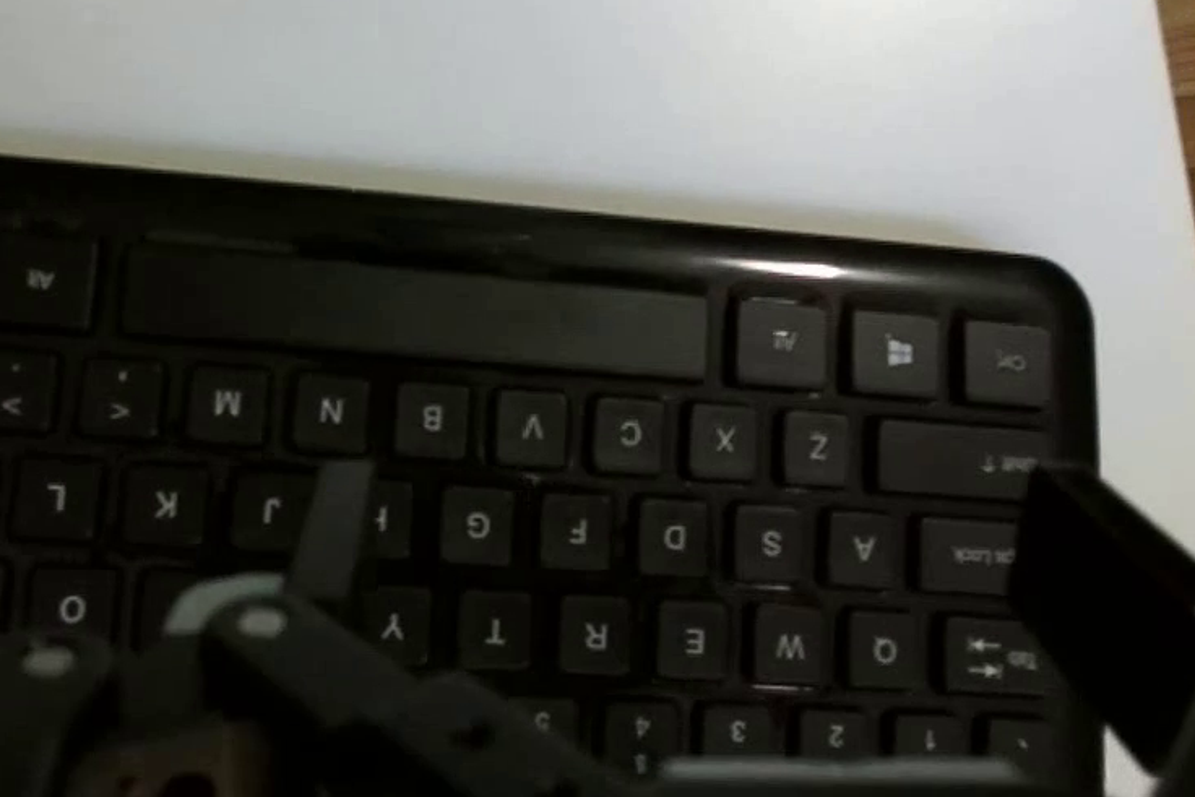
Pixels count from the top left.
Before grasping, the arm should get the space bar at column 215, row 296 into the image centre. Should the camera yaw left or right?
Left.

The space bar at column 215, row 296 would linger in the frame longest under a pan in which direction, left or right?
Left.

